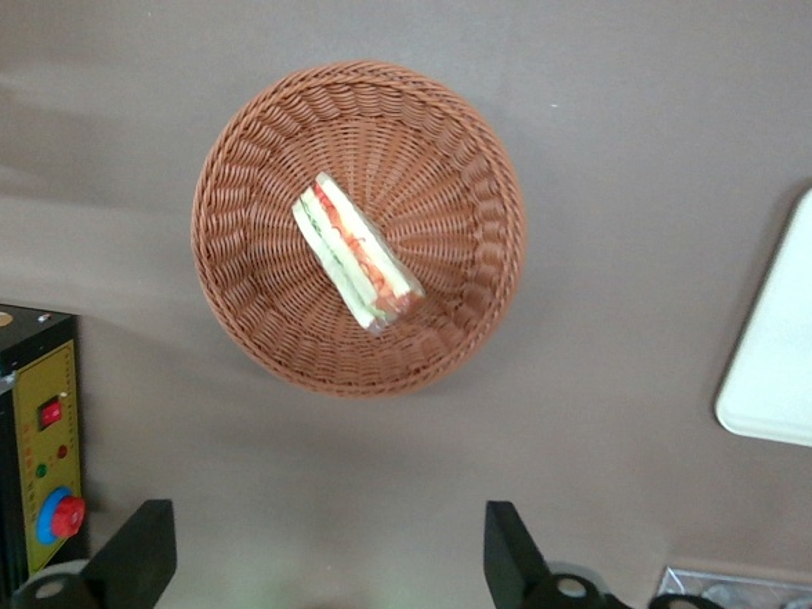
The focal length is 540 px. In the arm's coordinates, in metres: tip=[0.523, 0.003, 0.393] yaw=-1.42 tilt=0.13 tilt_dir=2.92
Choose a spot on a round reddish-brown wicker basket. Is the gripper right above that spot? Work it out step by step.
Round reddish-brown wicker basket: pixel (414, 155)
Going straight down, the gripper lands at: (372, 308)
Gap right in the picture ≈ 0.036 m
Gap up in the picture ≈ 0.117 m
Picture right, in the arm's axes = (cos(yaw), sin(yaw)) = (cos(-1.42), sin(-1.42)) = (0.150, -0.989)
Picture up, in the arm's axes = (-sin(yaw), cos(yaw)) = (0.989, 0.150)
Move = gap right · picture right + gap up · picture up = 0.036 · (0.150, -0.989) + 0.117 · (0.989, 0.150) = (0.121, -0.018) m
New position = tip + move = (0.523, 0.003) + (0.121, -0.018) = (0.644, -0.015) m
Distance to move = √(0.121² + (-0.018)²) = 0.122 m
Lined up (within 0.02 m)? 0.122 ≥ 0.02, so no
